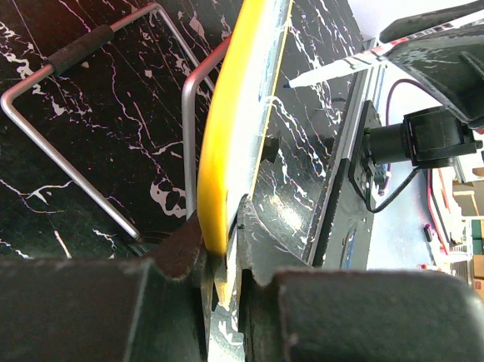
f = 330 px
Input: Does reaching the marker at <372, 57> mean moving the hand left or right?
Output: That's right.
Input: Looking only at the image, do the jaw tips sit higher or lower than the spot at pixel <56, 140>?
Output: The jaw tips are lower in the image.
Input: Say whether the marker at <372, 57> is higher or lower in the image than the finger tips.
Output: In the image, the marker at <372, 57> appears higher than the finger tips.
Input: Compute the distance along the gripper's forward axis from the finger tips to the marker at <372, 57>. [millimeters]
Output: Estimated 85 millimeters.
